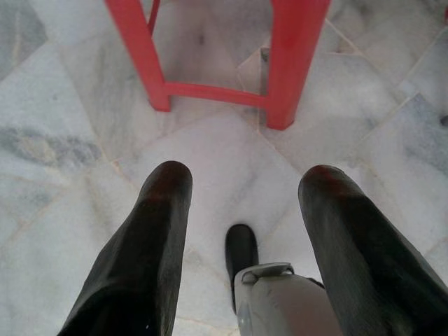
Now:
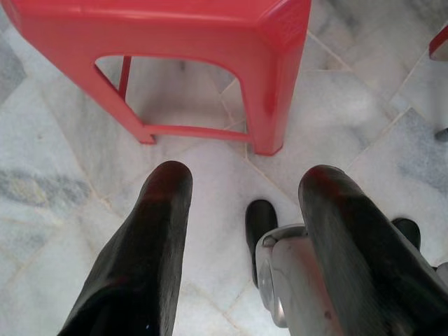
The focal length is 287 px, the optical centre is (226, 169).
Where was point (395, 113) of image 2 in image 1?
[403, 97]
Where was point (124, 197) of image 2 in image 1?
[134, 161]
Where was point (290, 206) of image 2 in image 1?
[298, 180]
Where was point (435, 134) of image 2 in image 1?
[441, 119]
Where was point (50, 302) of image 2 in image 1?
[49, 263]
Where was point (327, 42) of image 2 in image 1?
[340, 27]
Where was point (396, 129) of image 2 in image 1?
[403, 112]
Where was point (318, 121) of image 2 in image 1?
[329, 100]
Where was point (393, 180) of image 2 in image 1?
[399, 160]
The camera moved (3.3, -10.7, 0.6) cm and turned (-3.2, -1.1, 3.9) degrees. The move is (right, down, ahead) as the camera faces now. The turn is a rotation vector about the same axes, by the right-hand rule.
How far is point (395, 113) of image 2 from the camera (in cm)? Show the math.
In image 1: (403, 97)
Lens distortion: small
With the camera's turn undone = (403, 97) rotated by (3.2, 1.1, -3.9) degrees = (408, 66)
Disparity in y = 66 - 113 = -47 px
Pixels from centre = 66 - 169 = -103 px
Depth = (focal length * move down - pixels from centre * move ahead) / disparity = (287 * (-10.7) - (-103) * 0.6) / (-47) = (-3070.9 - (-61.8)) / (-47) = -3009.1 / (-47) = 64.0 cm
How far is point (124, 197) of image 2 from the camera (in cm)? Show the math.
In image 1: (134, 161)
Lens distortion: small
With the camera's turn undone = (134, 161) rotated by (3.2, 1.1, -3.9) degrees = (139, 151)
Disparity in y = 151 - 197 = -46 px
Pixels from centre = 151 - 169 = -18 px
Depth = (focal length * move down - pixels from centre * move ahead) / disparity = (287 * (-10.7) - (-18) * 0.6) / (-46) = (-3070.9 - (-10.8)) / (-46) = -3060.1 / (-46) = 66.5 cm
